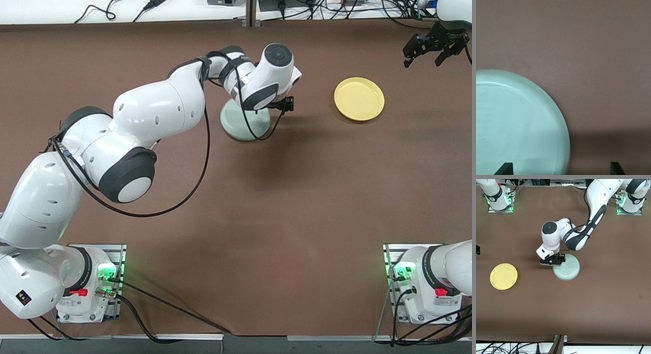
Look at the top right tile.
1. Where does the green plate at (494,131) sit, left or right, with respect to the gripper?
left
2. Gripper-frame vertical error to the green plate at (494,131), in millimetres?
up by 26
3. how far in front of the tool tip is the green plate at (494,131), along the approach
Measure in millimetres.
34
